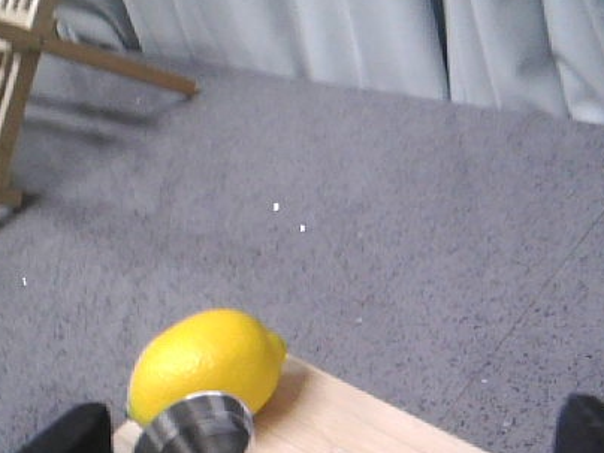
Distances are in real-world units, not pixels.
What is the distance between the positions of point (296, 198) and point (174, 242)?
11.1cm

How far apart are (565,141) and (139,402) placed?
0.392 metres

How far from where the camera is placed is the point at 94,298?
0.599m

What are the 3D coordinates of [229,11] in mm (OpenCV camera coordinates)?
(-80, -240, 836)

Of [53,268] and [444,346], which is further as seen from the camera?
[53,268]

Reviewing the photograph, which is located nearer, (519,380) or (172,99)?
(519,380)

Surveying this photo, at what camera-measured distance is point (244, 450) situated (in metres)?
0.262

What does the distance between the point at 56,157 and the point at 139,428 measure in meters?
0.472

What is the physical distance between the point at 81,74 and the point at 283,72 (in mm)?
335

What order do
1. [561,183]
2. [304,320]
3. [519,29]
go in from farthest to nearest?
1. [519,29]
2. [561,183]
3. [304,320]

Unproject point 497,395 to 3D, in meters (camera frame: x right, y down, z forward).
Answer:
(0.111, 0.096, 0.408)

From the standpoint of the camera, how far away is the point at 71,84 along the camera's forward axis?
3.308ft

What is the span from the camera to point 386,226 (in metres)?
0.564

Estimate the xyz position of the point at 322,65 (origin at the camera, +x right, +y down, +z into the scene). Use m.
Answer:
(0.022, -0.174, 0.796)

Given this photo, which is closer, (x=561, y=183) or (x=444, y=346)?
(x=444, y=346)

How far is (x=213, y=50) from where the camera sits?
35.57 inches

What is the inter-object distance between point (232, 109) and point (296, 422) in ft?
1.530

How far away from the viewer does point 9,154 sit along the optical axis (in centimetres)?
72.6

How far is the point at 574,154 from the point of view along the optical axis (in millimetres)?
569

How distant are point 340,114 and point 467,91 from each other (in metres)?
0.129

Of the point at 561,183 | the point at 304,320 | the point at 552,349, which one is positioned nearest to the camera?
the point at 552,349

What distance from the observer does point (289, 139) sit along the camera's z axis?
2.359 ft

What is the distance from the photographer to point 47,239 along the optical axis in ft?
2.283
